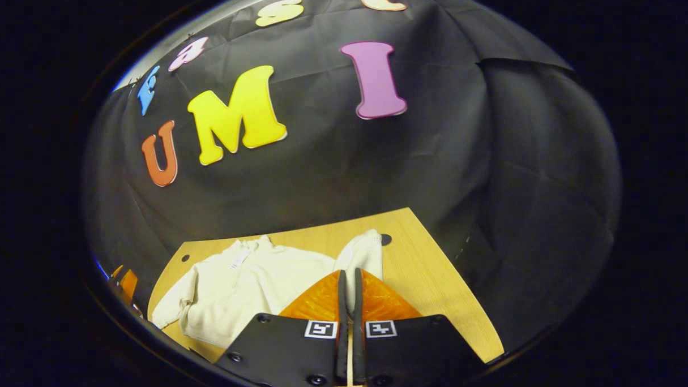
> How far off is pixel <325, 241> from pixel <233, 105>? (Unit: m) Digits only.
0.578
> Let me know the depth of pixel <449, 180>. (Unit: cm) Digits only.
58.4
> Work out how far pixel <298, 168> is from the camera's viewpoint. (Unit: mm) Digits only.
544
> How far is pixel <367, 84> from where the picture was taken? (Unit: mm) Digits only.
439
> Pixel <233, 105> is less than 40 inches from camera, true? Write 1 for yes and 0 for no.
1
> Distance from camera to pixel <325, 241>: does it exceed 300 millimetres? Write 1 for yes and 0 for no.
1
